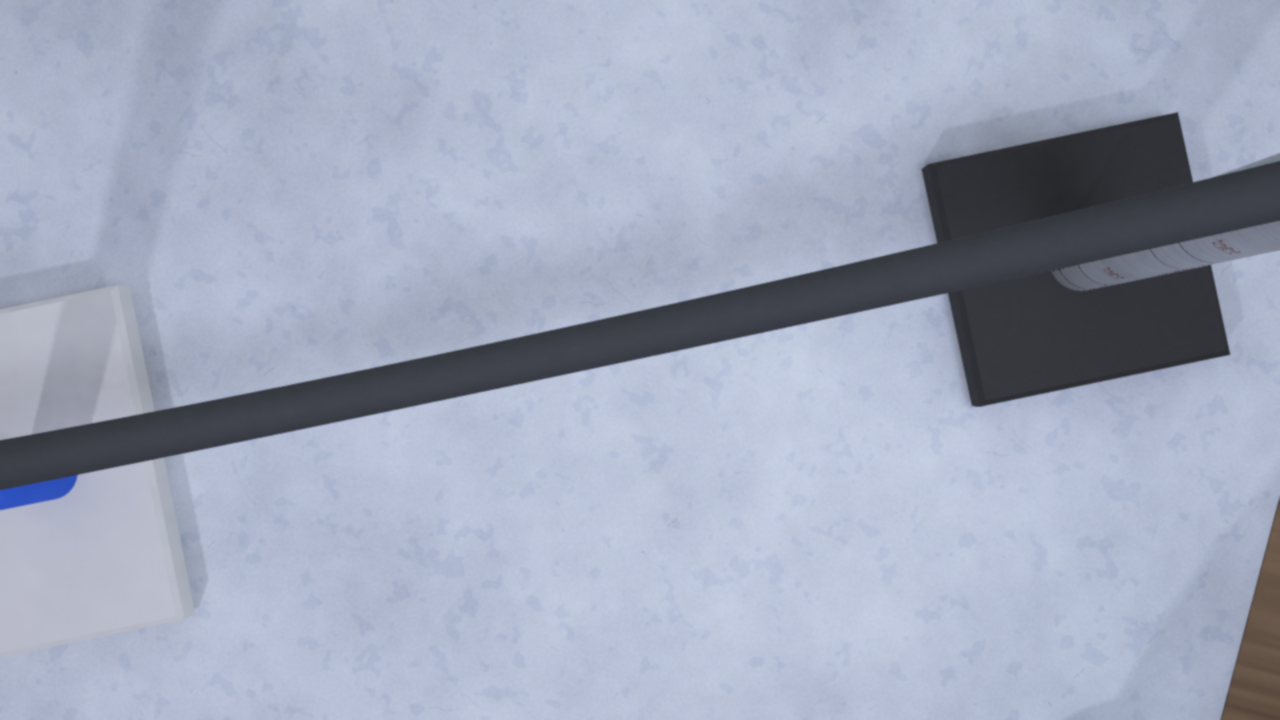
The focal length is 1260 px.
Prompt: Distance of the spot at pixel (936,312) from the lens?
[A] 0.672 m
[B] 0.974 m
[C] 0.320 m
[D] 0.464 m
Response: [D] 0.464 m

Prompt: How far does the camera sit from the spot at pixel (880,153)?
[A] 0.262 m
[B] 0.465 m
Response: [B] 0.465 m

Prompt: Quick one: the spot at pixel (1045,349) or the spot at pixel (376,405), which is farther out from the camera?
[A] the spot at pixel (376,405)
[B] the spot at pixel (1045,349)
Response: [B] the spot at pixel (1045,349)

